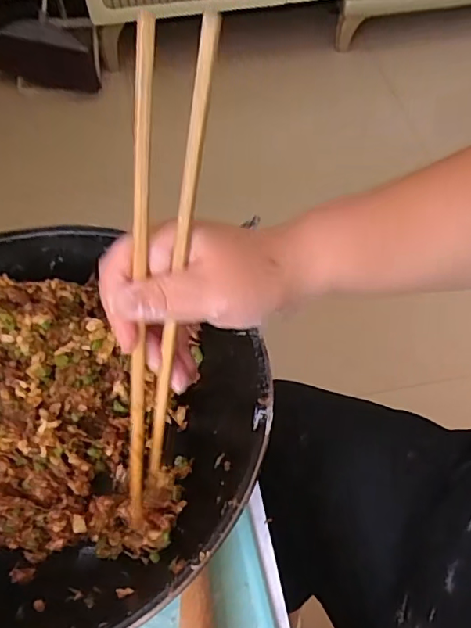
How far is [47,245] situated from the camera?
0.436 metres

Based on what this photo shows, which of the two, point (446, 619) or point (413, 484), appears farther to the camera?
point (413, 484)

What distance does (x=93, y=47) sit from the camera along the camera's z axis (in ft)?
6.145

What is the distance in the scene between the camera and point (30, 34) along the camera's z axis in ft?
6.155

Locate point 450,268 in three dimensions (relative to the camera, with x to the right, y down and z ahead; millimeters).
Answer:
(133, -24, 327)

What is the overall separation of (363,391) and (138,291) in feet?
2.792

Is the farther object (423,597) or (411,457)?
(411,457)

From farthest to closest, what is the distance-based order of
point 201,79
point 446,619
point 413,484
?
1. point 413,484
2. point 446,619
3. point 201,79

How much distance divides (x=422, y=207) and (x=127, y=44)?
70.95 inches

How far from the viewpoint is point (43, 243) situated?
0.435 meters

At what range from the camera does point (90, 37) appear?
185.9 cm

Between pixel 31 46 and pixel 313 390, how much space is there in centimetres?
175.3

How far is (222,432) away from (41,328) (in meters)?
0.158

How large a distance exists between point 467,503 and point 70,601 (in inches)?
10.57

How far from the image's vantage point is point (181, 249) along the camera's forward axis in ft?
0.895

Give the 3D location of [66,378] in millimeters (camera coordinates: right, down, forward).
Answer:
(-113, 48, 363)

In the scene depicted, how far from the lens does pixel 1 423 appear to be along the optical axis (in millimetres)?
344

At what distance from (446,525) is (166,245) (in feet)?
0.825

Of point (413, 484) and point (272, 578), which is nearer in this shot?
point (272, 578)

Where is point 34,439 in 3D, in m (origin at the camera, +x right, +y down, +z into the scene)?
(-0.130, 0.085, 0.342)

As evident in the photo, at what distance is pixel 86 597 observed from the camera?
0.314 meters

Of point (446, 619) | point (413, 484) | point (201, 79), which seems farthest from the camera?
point (413, 484)

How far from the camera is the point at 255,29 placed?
1.904 metres
